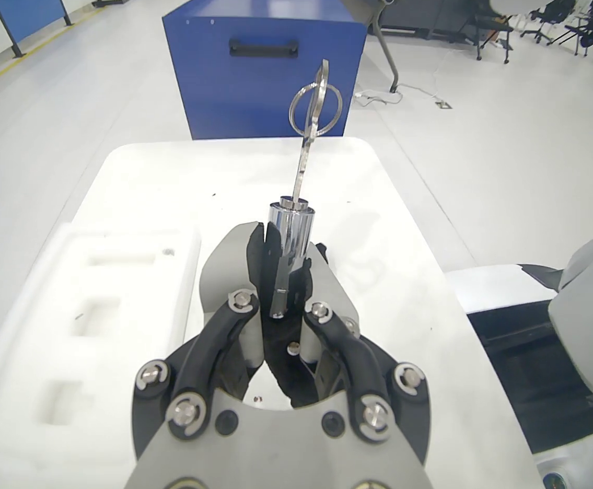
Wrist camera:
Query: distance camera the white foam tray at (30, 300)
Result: 10.8 inches
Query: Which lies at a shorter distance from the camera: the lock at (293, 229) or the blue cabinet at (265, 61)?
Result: The lock
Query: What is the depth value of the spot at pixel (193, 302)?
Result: 13.1 inches
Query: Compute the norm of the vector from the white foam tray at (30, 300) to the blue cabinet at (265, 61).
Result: 22.9 inches
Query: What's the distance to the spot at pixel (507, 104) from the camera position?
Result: 95.9 inches
